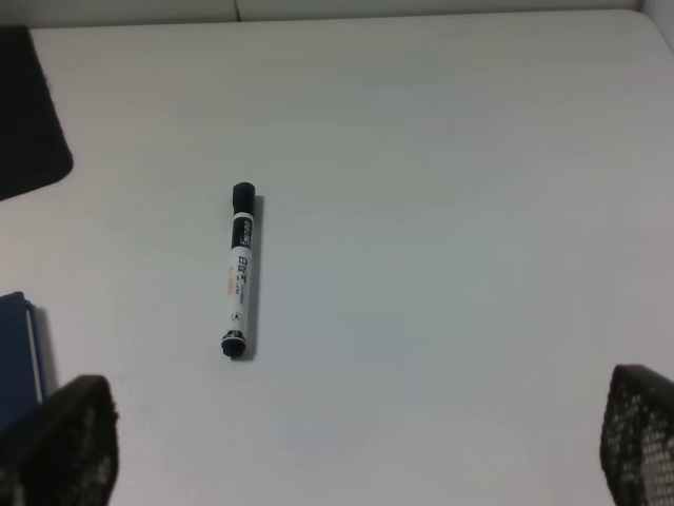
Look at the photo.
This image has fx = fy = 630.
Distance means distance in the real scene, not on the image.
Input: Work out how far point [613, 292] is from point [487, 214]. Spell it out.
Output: Four inches.
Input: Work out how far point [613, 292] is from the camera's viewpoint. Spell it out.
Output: Seventeen inches.
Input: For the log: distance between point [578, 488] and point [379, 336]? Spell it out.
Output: Six inches.
